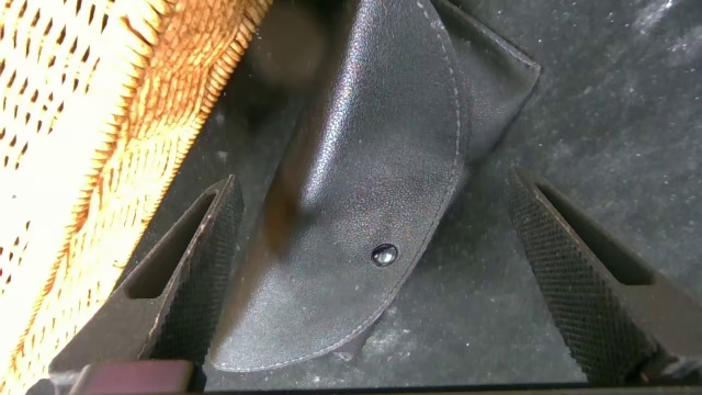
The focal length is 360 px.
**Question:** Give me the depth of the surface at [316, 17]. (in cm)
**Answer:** Somewhere near 12.8 centimeters.

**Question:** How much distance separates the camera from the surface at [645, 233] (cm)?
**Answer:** About 14.1 centimeters from the camera.

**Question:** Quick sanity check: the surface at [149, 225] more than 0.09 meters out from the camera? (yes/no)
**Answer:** Yes.

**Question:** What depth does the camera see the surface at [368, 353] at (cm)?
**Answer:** The surface at [368, 353] sits about 18.8 centimeters away.

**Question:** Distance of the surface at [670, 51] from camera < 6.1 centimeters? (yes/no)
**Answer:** No.

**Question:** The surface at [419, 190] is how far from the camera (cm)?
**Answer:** 11.3 centimeters, roughly.

